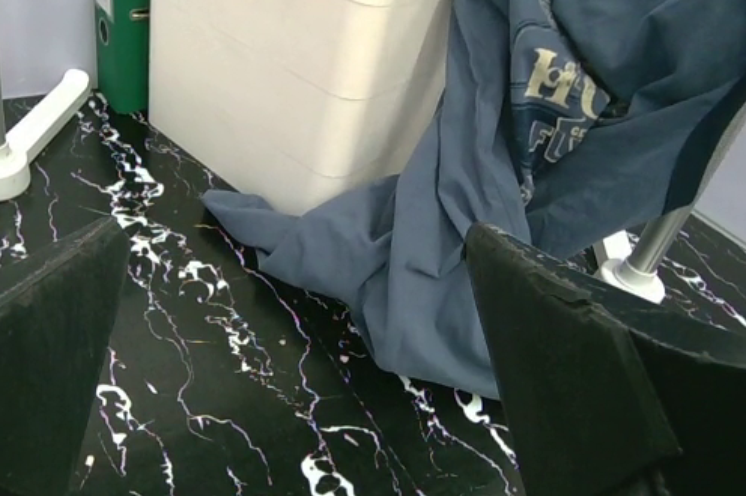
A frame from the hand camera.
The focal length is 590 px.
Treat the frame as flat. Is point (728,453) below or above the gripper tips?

In the frame, point (728,453) is below the gripper tips.

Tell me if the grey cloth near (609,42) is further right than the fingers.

Yes

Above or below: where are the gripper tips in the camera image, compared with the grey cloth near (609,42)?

The gripper tips appear below the grey cloth near (609,42) in the camera image.

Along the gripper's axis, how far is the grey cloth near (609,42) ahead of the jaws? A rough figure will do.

Something like 24 cm.

